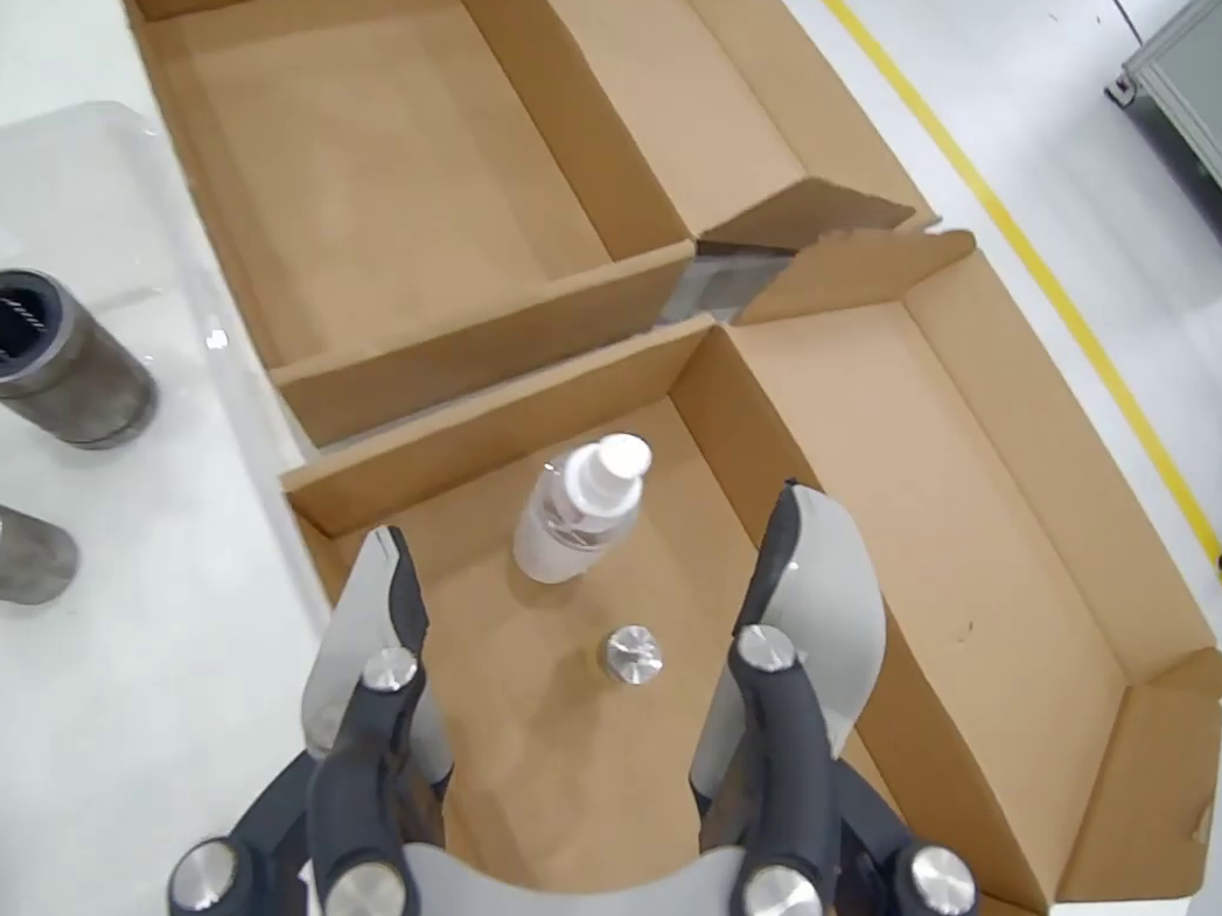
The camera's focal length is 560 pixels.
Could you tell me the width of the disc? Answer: 27 millimeters
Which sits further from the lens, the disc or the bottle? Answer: the disc
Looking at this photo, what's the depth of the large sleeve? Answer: 199 millimeters
